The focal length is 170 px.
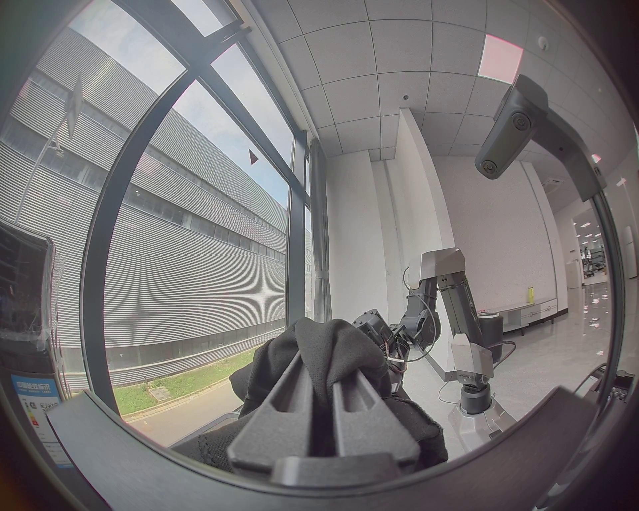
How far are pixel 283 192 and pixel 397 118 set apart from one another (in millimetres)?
1775

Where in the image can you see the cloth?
(333, 346)

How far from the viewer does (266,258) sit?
133.1cm

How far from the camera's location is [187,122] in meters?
0.601

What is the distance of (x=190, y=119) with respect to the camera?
617mm

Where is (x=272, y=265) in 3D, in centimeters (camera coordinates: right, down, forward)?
(-38.8, 8.4, 141.4)

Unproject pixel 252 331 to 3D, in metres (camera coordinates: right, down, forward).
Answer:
(-0.450, 0.514, 1.077)

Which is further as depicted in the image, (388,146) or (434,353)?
(388,146)

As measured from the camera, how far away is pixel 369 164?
2.280 m

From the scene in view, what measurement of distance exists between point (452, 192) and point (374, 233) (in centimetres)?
146.7

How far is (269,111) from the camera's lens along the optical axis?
1.388m

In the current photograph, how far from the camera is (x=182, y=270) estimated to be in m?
0.639

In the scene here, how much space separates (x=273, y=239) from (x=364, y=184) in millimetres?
1545

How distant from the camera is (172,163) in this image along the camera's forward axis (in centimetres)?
57.1

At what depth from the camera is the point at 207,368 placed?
0.677m

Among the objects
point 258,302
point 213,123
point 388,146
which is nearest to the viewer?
point 213,123

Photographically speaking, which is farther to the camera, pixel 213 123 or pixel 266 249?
pixel 266 249

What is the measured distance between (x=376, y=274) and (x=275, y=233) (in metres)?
1.239
